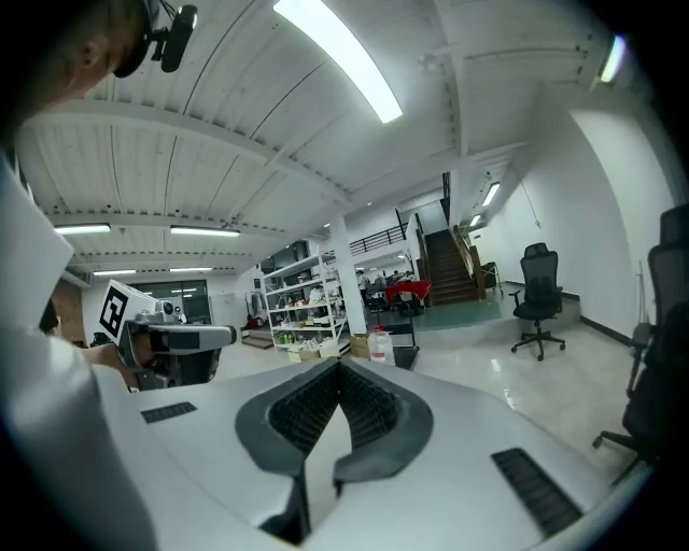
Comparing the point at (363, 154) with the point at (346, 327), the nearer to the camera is the point at (363, 154).
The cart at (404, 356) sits six feet from the camera.
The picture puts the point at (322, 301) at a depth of nine feet.
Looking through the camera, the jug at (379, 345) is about five feet away.
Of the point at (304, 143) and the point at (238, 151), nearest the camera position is the point at (238, 151).
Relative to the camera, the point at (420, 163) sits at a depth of seven feet.
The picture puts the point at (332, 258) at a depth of ten feet.
